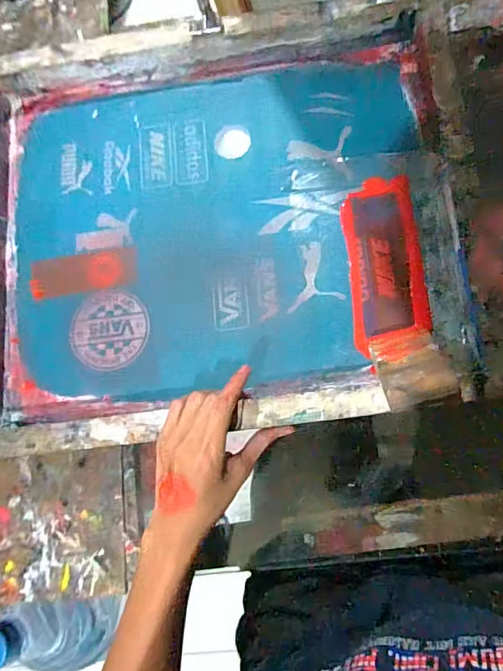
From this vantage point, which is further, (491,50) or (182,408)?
(491,50)

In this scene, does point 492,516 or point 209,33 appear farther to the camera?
point 209,33

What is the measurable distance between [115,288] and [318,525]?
1.101 feet

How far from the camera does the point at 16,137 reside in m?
0.57

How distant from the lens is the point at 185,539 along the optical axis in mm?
387

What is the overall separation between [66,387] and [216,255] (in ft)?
0.70

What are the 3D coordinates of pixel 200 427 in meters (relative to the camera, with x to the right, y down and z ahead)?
(-0.040, 0.077, 0.386)

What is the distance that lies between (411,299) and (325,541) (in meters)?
0.26

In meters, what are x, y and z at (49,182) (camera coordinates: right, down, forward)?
(-0.228, -0.179, 0.550)

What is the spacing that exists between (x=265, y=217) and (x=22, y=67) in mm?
325

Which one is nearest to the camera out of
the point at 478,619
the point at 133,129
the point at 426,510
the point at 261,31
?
the point at 478,619

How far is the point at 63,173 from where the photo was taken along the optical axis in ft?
1.80

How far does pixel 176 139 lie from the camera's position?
1.740 ft

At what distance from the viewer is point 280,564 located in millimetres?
447

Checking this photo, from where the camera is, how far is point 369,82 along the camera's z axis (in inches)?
19.19

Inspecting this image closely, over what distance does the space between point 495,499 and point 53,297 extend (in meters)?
0.50

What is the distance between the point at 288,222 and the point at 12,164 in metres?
0.34

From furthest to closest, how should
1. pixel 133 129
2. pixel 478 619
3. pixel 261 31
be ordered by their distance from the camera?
1. pixel 133 129
2. pixel 261 31
3. pixel 478 619

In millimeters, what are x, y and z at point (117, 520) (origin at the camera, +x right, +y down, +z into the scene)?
(-134, 191, 489)

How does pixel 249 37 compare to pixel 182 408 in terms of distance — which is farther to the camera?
pixel 249 37

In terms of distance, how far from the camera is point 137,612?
387 mm

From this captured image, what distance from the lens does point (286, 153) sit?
0.49 metres

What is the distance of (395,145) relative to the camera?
456 millimetres
